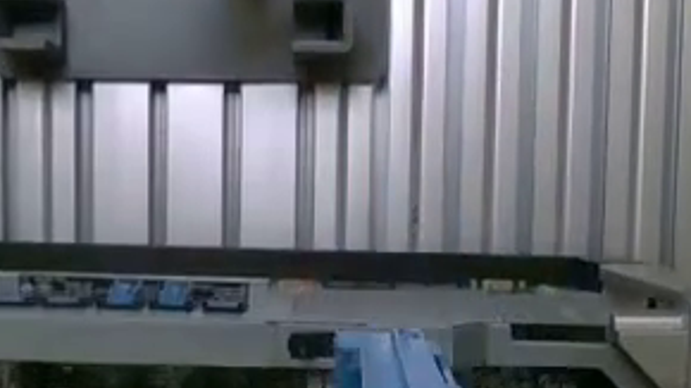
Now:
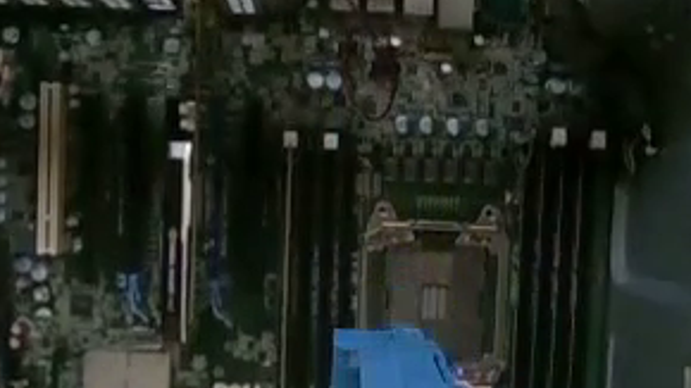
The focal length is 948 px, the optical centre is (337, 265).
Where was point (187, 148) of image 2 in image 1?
out of view
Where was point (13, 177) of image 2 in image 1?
out of view
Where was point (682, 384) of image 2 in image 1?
out of view
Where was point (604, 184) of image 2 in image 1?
out of view
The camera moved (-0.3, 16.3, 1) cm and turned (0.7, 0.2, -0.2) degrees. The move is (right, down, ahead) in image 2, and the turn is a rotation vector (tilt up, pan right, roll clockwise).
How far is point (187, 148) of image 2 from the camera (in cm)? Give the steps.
In image 1: out of view, so can't triangulate
Depth: about 42.1 cm
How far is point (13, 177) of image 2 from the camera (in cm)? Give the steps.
In image 1: out of view, so can't triangulate
Depth: about 48.1 cm
